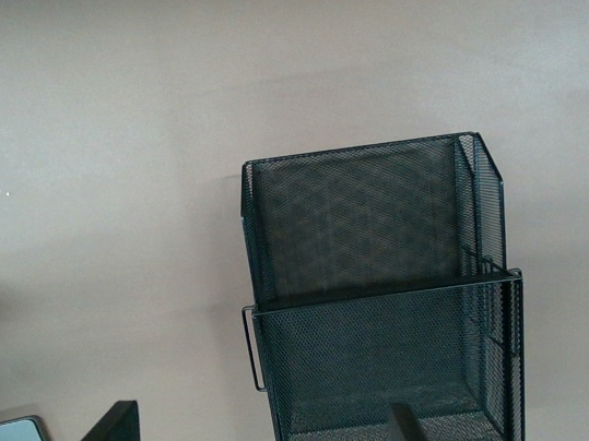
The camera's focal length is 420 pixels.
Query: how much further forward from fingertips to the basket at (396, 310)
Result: Around 0.370 metres forward.
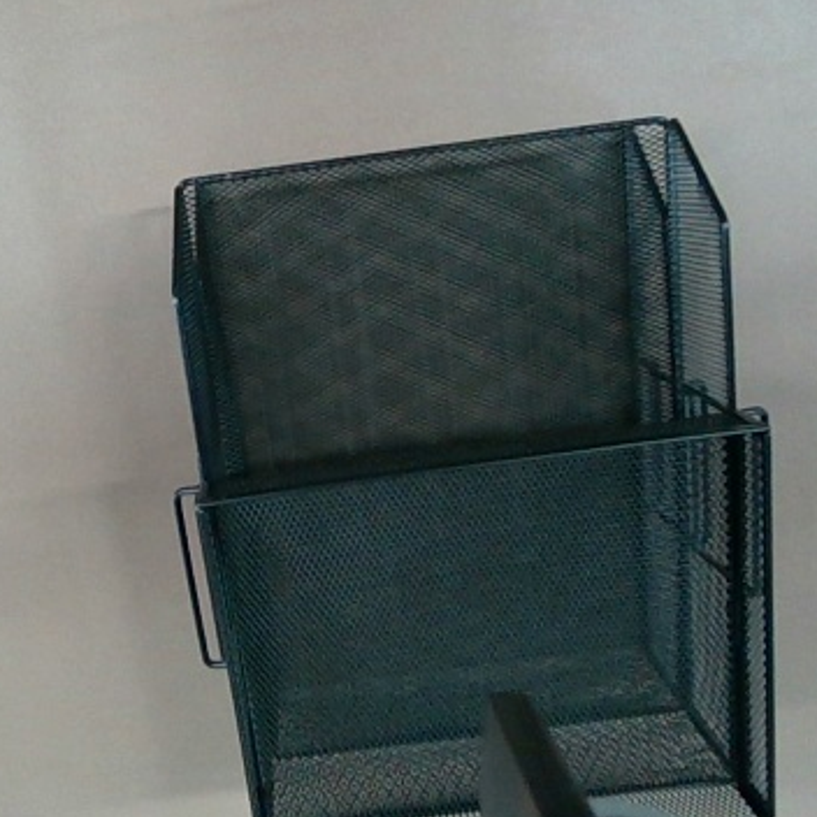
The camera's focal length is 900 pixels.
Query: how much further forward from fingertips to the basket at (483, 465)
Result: Around 0.220 metres forward.
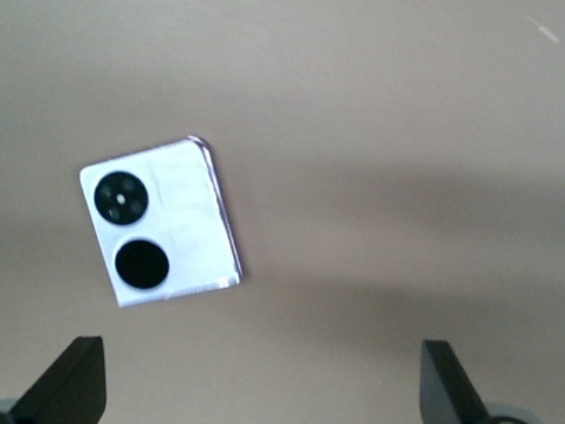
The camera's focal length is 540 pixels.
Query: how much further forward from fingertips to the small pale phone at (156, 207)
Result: Around 0.142 metres forward.
